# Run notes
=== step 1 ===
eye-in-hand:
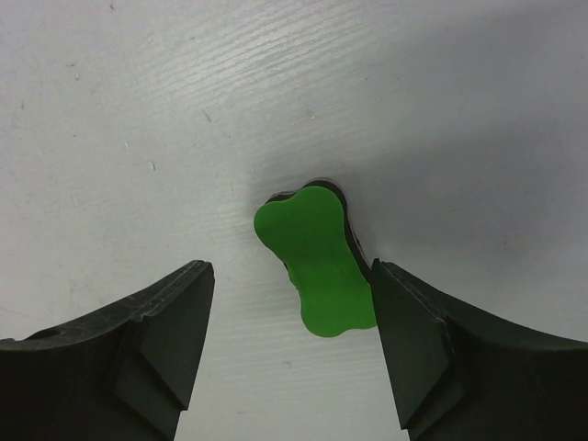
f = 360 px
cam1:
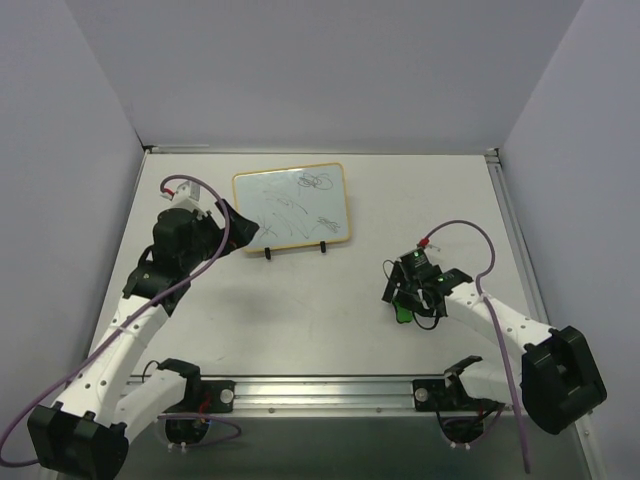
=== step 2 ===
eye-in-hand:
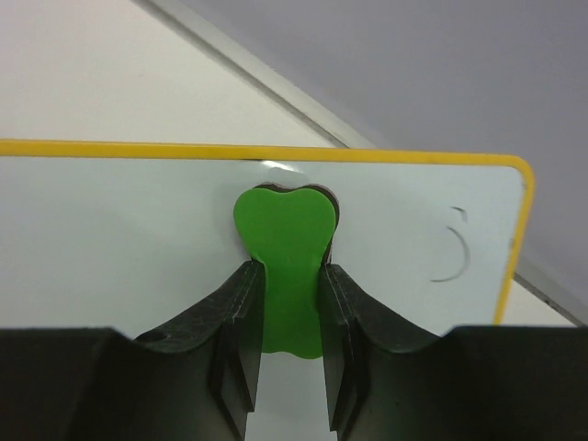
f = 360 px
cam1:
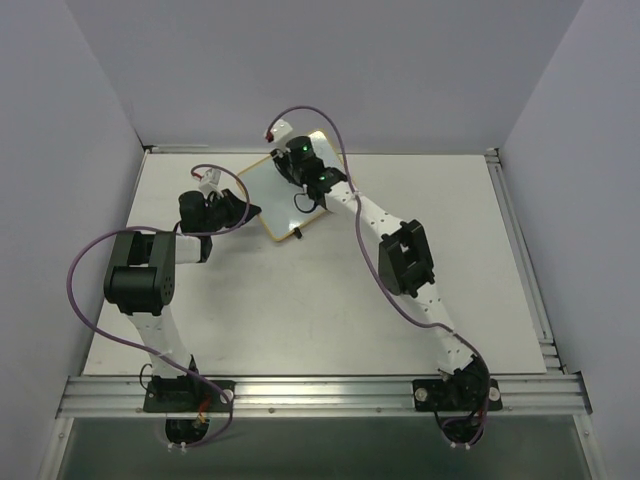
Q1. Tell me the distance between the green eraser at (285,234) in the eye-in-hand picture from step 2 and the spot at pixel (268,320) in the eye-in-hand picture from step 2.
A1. 35 mm

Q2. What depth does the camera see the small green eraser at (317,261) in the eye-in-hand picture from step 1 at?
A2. 153 mm

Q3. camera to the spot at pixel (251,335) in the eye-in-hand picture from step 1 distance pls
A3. 202 mm

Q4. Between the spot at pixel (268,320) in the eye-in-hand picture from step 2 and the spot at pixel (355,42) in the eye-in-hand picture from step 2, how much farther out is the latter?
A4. 161 mm

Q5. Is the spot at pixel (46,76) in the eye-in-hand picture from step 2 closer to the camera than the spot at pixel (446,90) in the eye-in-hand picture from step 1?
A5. no

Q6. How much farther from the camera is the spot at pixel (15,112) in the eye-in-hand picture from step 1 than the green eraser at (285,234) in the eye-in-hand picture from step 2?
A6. 40 mm

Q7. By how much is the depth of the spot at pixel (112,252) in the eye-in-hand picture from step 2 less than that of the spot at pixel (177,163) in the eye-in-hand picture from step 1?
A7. 23 mm

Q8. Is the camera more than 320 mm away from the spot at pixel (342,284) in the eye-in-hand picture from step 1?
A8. no

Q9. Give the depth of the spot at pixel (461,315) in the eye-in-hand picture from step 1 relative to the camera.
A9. 86 mm

